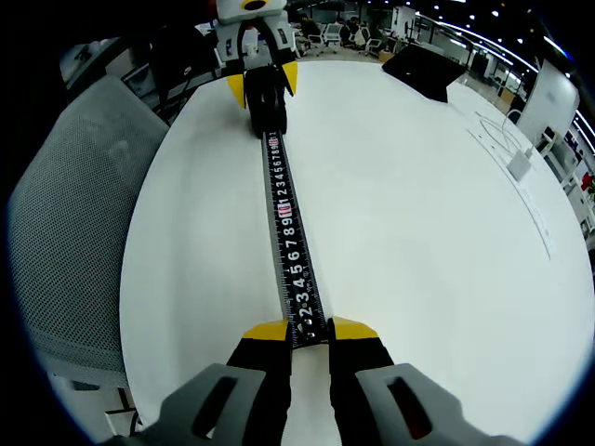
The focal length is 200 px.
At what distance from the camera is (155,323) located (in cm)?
12.2

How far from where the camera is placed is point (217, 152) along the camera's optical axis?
0.734ft

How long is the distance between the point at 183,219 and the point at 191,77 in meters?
1.09

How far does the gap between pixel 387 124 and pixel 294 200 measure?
20.0 centimetres

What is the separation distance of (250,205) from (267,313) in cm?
9.8

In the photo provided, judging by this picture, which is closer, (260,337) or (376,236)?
(260,337)

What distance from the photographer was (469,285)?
0.422ft

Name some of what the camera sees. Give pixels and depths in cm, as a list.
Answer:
- extended blade (287, 223): 15.2 cm

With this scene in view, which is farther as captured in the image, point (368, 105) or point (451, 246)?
point (368, 105)

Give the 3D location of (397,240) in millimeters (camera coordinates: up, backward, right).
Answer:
(-10, -155, 79)

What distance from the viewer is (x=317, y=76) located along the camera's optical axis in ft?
1.19

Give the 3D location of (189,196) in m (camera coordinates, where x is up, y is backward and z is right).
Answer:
(0.035, -0.189, -0.128)

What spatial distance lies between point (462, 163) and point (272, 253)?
283 millimetres

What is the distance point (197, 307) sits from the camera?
0.13 metres

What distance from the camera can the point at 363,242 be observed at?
155mm

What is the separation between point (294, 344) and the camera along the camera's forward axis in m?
0.10

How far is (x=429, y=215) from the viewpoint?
0.17 metres

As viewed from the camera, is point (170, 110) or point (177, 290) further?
point (170, 110)
